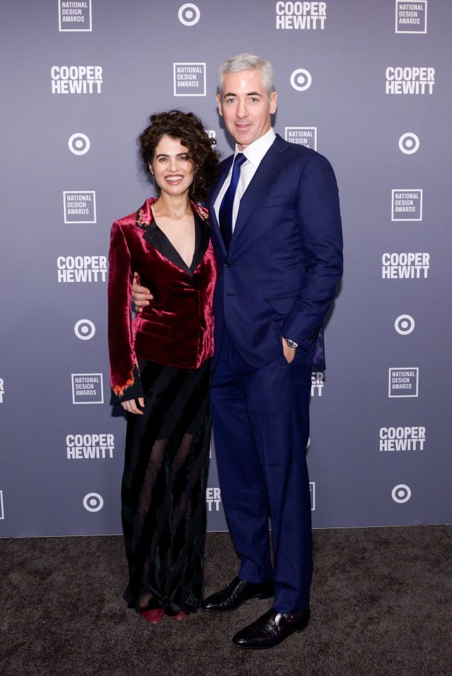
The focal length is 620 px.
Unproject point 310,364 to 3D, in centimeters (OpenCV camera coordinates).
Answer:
(32, 10, 235)

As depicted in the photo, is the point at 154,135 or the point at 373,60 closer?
the point at 154,135

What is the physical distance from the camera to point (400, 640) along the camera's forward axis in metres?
2.26

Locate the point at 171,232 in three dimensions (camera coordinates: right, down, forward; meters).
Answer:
(-0.20, -0.39, 2.29)

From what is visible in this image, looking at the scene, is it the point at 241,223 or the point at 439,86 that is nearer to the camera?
the point at 241,223

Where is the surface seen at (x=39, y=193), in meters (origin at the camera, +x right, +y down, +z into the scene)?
(-0.88, -0.68, 2.95)

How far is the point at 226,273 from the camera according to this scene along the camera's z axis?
2279 millimetres

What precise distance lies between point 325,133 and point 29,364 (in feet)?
5.96

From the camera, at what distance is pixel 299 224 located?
2.21 meters

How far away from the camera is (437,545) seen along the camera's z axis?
2.99 meters

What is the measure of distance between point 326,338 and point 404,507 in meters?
0.99

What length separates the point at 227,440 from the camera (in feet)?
8.21

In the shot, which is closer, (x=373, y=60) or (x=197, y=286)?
(x=197, y=286)

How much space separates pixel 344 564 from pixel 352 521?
1.44ft

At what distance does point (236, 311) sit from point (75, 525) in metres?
1.63

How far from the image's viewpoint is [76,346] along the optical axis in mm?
3062

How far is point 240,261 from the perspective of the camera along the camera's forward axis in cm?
225

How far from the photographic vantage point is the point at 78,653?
7.21 feet

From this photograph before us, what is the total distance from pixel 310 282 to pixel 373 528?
165 centimetres

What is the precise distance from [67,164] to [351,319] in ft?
5.11

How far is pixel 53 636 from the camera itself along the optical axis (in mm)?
2295
